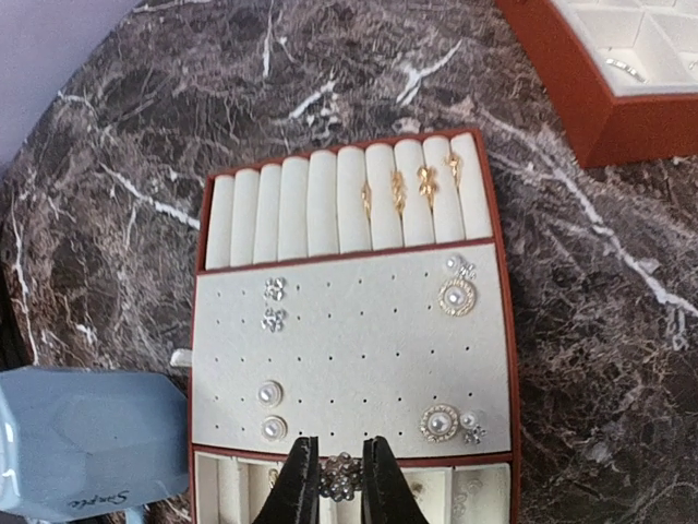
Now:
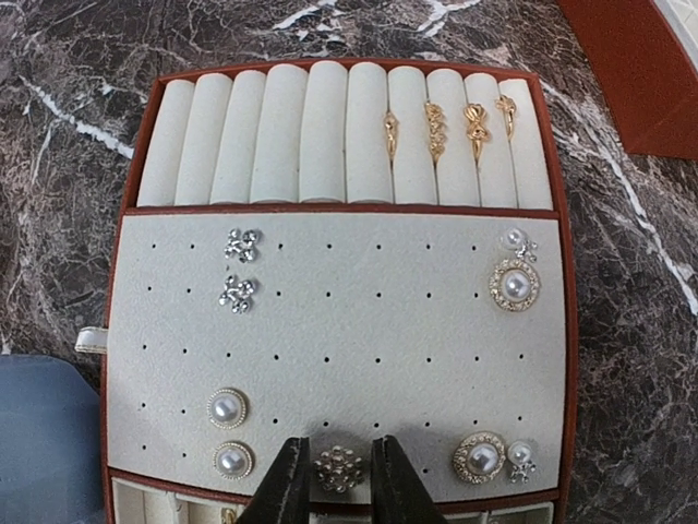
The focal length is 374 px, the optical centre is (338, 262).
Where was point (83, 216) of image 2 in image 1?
[168, 272]
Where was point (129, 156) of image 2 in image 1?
[197, 227]
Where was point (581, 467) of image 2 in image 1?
[548, 442]
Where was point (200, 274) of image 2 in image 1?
[249, 310]
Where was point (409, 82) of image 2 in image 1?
[379, 156]
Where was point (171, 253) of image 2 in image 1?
[230, 298]
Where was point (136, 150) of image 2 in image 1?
[201, 228]
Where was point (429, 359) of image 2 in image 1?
[397, 354]
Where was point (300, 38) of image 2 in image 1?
[309, 124]
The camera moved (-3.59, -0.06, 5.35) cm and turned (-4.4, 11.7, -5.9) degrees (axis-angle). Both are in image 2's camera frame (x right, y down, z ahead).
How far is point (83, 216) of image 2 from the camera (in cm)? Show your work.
Match in image 1: (168, 272)
Lens distortion: too large to triangulate
Depth ≈ 14.3 cm
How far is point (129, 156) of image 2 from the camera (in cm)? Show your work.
Match in image 1: (197, 227)
Lens distortion: too large to triangulate
Depth ≈ 14.9 cm
